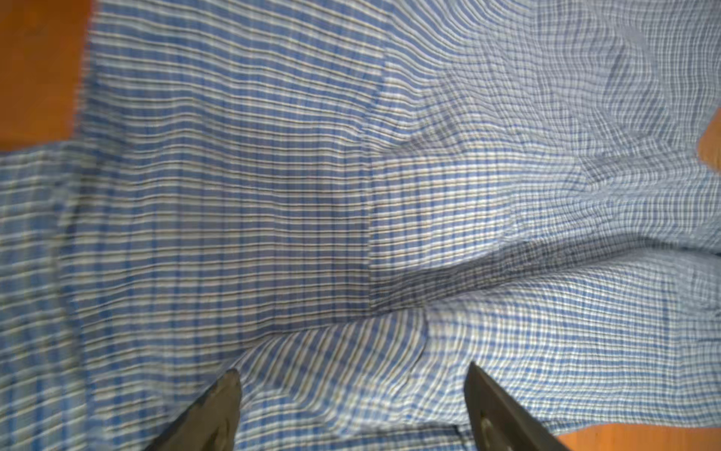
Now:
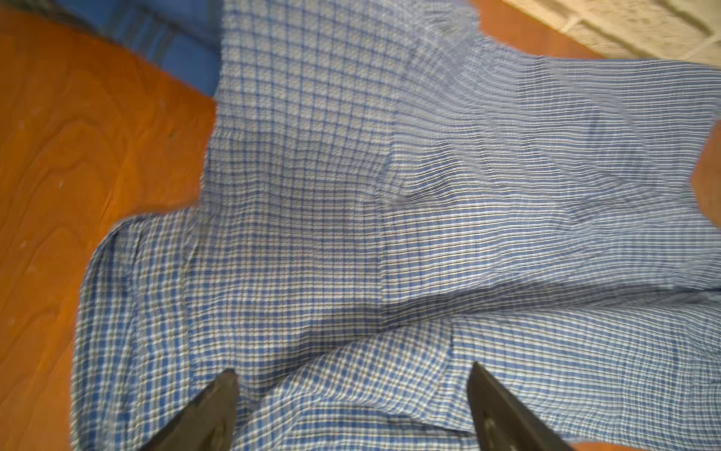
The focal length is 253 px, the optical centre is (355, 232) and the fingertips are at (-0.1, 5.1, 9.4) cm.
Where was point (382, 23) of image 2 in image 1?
out of view
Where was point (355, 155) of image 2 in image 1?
[331, 80]
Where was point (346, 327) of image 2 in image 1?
[322, 316]
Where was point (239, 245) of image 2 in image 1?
[154, 204]
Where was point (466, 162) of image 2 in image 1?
[476, 99]
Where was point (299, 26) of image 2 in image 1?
out of view
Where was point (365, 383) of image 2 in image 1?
[332, 385]
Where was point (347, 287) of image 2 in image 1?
[323, 264]
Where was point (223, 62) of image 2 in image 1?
out of view
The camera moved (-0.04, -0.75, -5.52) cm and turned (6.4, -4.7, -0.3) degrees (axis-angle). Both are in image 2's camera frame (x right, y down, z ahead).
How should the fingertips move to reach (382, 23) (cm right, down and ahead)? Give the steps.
Same point in image 1: out of view, so can't triangulate
Depth by eye ≈ 16.2 cm
Right of the camera ≈ 1.7 cm
Down from the camera ≈ -12.6 cm
Offset = (right, down, depth) - fingertips = (1.7, -12.6, 16.2) - (-0.1, 5.1, 9.4) = (1.8, -17.7, 6.8) cm
Is that point where the fingertips would close? no
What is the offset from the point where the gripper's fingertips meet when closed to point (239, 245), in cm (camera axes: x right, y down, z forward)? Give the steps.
Same point in image 1: (154, 204)
Lens distortion: small
Corrected for the turn = (154, 204) rotated by (-6.4, 4.7, 0.3) degrees = (187, 232)
Disparity in x = 187 - 239 = -52 px
Pixels from centre = 187 - 355 = -168 px
Depth = (focal length * move right - pixels from centre * move ahead) / disparity = (253 * (-0.04) - (-168) * (-5.52)) / (-52) = (-10.12 - 927.36) / (-52) = -937.48 / (-52) = 18.0 cm
Right of the camera = (x - centre x) * depth / focal length = (239 - 355) * 18.0 / 253 = -8.3 cm
Down from the camera = (y - centre y) * depth / focal length = (245 - 232) * 18.0 / 253 = 0.9 cm
Offset = (right, down, depth) - fingertips = (-8.3, 0.9, 18.0) - (-0.1, 5.1, 9.4) = (-8.2, -4.2, 8.6) cm
Is that point where the fingertips would close? no
